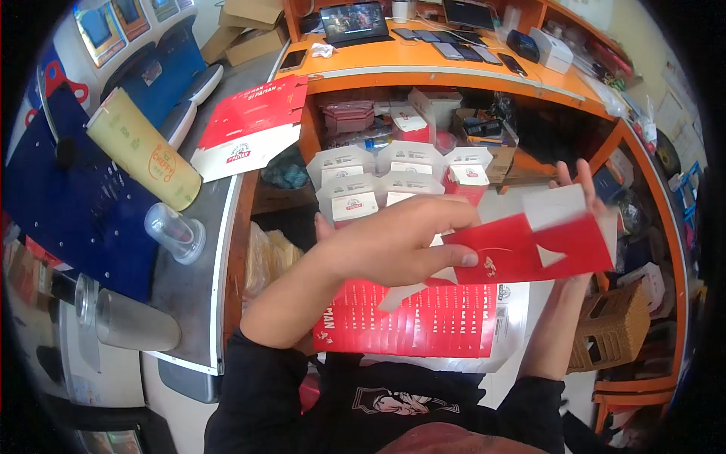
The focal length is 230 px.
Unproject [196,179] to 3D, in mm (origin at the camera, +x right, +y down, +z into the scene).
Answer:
(-363, -103, 427)

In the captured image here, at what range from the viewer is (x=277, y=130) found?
1.538ft

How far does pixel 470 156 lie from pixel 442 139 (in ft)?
0.870

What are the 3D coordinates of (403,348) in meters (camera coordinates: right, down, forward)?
(0.084, 0.224, 0.378)

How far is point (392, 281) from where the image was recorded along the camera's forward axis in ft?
0.603

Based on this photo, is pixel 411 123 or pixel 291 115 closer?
pixel 291 115

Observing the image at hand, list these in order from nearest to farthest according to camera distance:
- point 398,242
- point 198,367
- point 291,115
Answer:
point 398,242
point 198,367
point 291,115

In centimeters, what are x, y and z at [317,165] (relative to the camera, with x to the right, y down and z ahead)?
(-17.2, -25.3, 96.5)

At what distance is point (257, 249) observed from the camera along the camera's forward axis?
1.642ft

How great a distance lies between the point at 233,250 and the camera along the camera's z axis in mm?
399

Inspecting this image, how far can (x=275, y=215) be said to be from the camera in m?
1.483

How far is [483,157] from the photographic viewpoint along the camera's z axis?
918 millimetres

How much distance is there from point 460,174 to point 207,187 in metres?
0.921

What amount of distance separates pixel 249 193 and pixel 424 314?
44.2cm

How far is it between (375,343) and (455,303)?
165 millimetres

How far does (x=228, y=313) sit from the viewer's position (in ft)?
1.122

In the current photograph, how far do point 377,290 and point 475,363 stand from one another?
0.296 meters

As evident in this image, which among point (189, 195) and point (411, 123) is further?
point (411, 123)

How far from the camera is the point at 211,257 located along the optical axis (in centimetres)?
35.5

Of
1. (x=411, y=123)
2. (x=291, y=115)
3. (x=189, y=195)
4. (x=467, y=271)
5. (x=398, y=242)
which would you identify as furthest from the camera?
(x=411, y=123)

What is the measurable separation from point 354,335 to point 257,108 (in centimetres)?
59.8

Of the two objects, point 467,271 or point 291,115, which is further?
point 291,115

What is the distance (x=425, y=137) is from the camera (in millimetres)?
898
